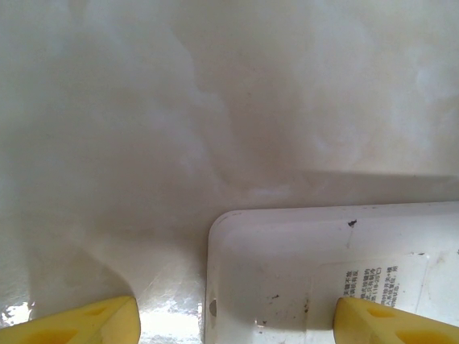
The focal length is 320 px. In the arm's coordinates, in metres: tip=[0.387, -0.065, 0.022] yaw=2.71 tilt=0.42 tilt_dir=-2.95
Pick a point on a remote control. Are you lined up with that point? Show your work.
Remote control: at (303, 275)
Going straight down, the gripper lands at: (236, 311)
Error right in the image ≈ 0.016 m
Error up in the image ≈ 0.014 m
Image right, in the arm's axes = (cos(yaw), sin(yaw)) = (cos(2.71), sin(2.71)) = (-0.908, 0.418)
Image up, in the arm's axes = (-sin(yaw), cos(yaw)) = (-0.418, -0.908)
Move = error right × image right + error up × image up = 0.016 × (-0.908, 0.418) + 0.014 × (-0.418, -0.908) = (-0.020, -0.006) m
Goal = tip + move = (0.387, -0.065) + (-0.020, -0.006) = (0.367, -0.071) m
Distance to move = √((-0.020)² + (-0.006)²) = 0.021 m
Lined up (within 0.02 m)? 0.021 ≥ 0.02, so no
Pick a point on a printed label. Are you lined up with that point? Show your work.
Printed label: at (372, 285)
Going straight down, the gripper lands at: (236, 311)
Error right in the image ≈ 0.040 m
Error up in the image ≈ 0.007 m
Image right, in the arm's axes = (cos(yaw), sin(yaw)) = (cos(2.71), sin(2.71)) = (-0.908, 0.418)
Image up, in the arm's axes = (-sin(yaw), cos(yaw)) = (-0.418, -0.908)
Move = error right × image right + error up × image up = 0.040 × (-0.908, 0.418) + 0.007 × (-0.418, -0.908) = (-0.039, 0.010) m
Goal = tip + move = (0.387, -0.065) + (-0.039, 0.010) = (0.348, -0.055) m
Distance to move = √((-0.039)² + 0.010²) = 0.040 m
Lined up (within 0.02 m)? 0.040 ≥ 0.02, so no
